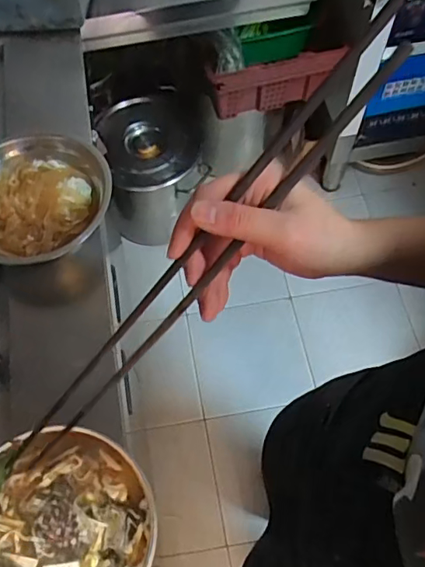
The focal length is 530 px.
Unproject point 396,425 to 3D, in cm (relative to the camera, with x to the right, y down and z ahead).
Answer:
(13.7, 10.6, 40.0)

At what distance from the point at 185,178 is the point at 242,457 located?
70.8cm

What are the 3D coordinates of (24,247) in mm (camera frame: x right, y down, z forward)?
(-231, -44, 632)

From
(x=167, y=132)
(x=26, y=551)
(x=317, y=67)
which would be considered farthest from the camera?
(x=167, y=132)

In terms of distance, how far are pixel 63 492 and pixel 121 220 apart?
1.085m

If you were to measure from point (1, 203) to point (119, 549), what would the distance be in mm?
432

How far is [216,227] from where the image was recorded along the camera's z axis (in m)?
0.311

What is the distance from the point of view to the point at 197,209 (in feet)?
1.008

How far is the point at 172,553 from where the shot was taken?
1175 mm

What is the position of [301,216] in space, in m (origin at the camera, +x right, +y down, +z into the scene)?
(0.052, -0.040, 0.318)

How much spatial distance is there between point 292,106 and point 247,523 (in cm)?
103.4

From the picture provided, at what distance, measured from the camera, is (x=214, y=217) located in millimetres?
308

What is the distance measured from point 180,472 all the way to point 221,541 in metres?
0.179

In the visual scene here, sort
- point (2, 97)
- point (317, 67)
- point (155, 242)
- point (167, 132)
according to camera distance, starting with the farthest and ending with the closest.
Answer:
point (155, 242)
point (167, 132)
point (317, 67)
point (2, 97)

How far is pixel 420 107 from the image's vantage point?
139.7 centimetres

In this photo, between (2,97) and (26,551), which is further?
(2,97)

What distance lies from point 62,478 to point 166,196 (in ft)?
3.495

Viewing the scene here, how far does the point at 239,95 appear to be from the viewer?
1220mm

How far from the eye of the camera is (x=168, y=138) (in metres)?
1.374

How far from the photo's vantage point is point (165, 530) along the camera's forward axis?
1.184 metres

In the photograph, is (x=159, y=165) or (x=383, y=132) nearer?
(x=159, y=165)

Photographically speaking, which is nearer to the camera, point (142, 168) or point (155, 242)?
point (142, 168)

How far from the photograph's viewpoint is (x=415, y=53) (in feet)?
4.025
